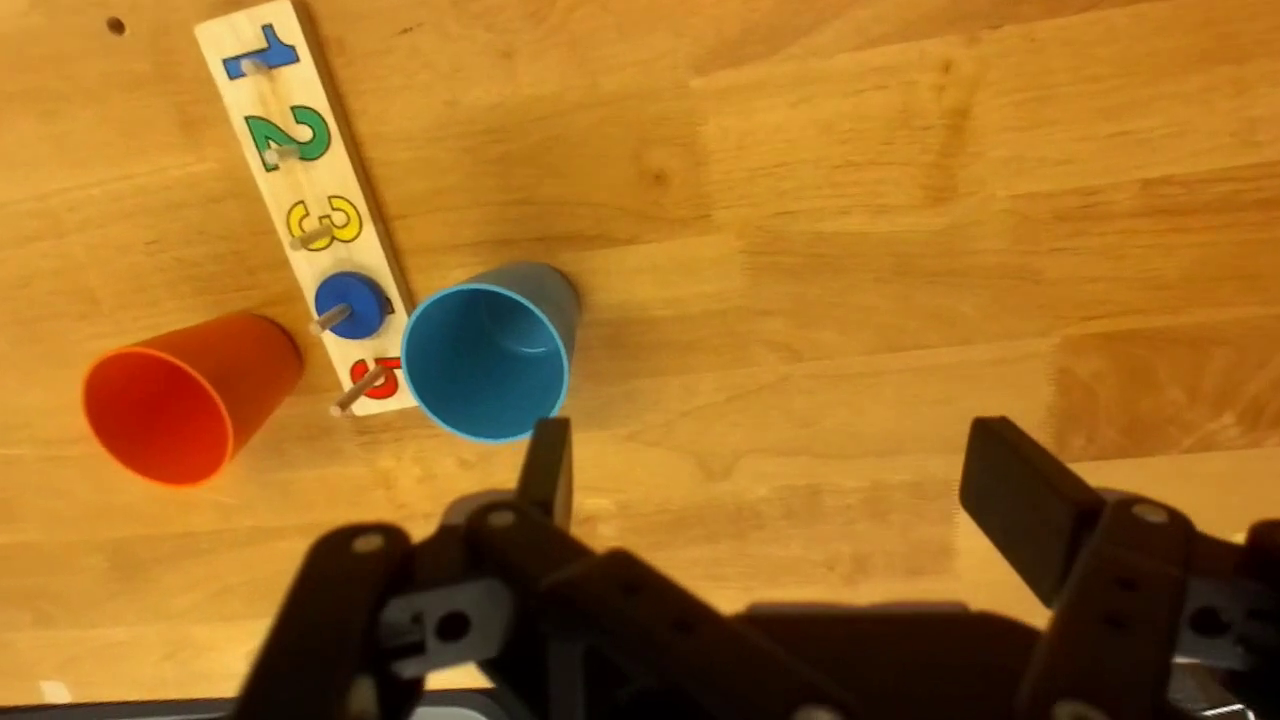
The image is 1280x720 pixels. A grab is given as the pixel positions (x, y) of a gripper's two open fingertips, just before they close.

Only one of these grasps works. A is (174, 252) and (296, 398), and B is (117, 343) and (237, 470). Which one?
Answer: B

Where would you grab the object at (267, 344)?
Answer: [[135, 324], [253, 460]]

